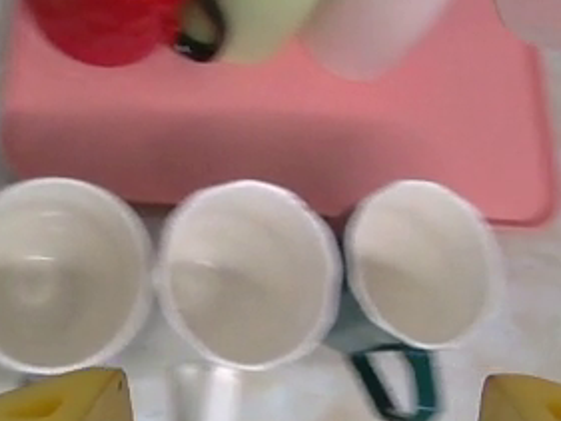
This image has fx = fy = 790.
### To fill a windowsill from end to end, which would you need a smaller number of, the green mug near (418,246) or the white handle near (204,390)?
the green mug

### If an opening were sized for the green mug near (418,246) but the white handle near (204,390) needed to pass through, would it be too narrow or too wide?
too wide

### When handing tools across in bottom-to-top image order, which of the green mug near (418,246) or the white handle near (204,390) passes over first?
the white handle

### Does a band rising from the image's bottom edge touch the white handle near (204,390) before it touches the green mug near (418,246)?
yes

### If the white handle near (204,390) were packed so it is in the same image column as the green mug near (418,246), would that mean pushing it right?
yes

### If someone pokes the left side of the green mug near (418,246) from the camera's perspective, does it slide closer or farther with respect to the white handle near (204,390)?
farther

